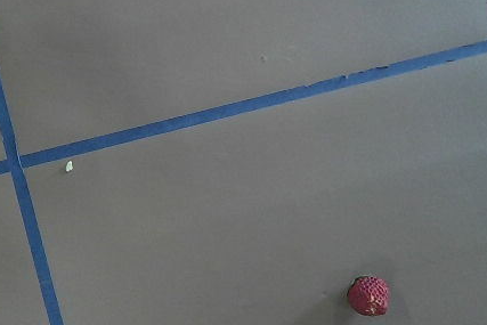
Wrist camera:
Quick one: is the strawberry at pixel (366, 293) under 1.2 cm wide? no
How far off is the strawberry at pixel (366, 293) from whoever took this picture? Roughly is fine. around 39 cm
